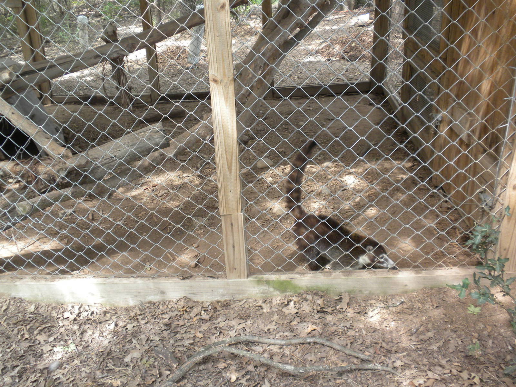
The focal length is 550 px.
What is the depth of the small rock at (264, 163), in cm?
376.5
